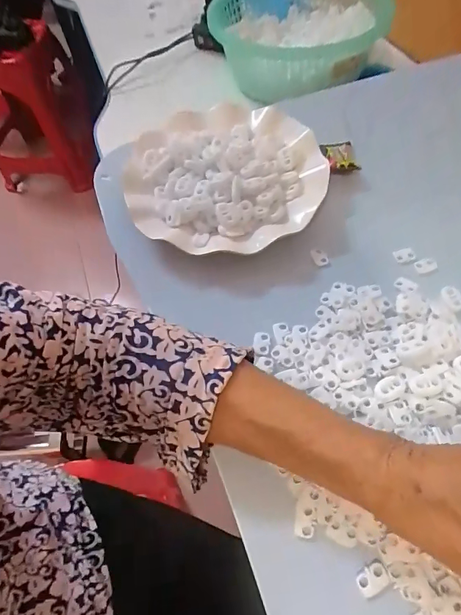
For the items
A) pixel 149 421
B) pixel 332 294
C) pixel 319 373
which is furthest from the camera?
pixel 332 294

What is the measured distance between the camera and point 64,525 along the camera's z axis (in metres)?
0.340

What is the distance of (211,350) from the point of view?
248 mm

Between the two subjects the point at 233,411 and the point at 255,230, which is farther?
the point at 255,230

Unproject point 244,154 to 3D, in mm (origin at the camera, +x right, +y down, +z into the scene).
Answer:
(13, -144, 378)

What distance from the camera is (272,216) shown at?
0.347 meters

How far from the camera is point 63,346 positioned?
0.248 m

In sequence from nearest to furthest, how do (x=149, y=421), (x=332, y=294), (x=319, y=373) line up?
(x=149, y=421), (x=319, y=373), (x=332, y=294)

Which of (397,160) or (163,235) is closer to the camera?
(163,235)

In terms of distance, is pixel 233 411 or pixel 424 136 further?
pixel 424 136

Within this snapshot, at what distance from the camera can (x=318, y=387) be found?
28.4cm

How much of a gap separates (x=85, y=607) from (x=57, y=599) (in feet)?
0.072

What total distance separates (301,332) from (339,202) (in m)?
0.149

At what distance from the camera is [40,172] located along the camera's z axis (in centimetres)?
164.3

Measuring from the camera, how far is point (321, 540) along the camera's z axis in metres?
0.241

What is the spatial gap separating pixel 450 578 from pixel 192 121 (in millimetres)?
430

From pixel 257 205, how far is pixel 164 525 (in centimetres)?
34.1

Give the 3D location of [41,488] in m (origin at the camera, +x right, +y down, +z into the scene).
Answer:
(-0.168, 0.161, 0.359)

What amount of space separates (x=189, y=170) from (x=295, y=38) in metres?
0.384

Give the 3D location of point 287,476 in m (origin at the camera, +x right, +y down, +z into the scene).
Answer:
(0.037, 0.109, 0.259)

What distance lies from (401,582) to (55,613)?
0.791 ft

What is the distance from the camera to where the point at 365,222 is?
1.212 feet

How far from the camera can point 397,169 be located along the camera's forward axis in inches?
15.79
